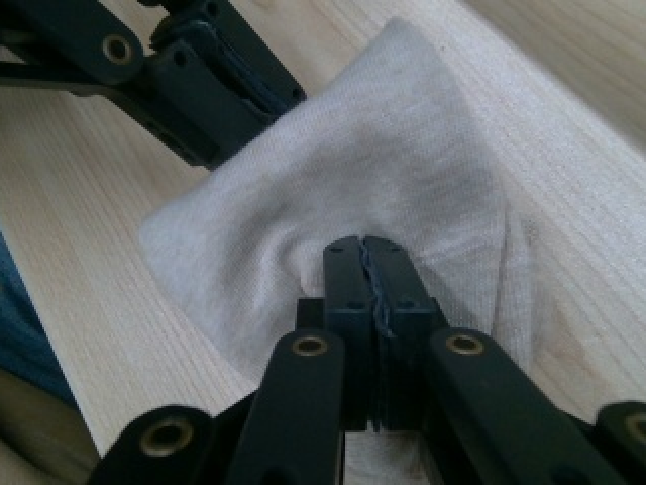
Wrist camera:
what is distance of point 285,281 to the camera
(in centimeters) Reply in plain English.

It's about 9.7cm away.

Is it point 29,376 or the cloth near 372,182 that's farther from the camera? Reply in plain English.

My answer is point 29,376.

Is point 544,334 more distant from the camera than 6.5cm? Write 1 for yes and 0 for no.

1

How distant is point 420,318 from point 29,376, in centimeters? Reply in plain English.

Somewhere around 24.4cm.

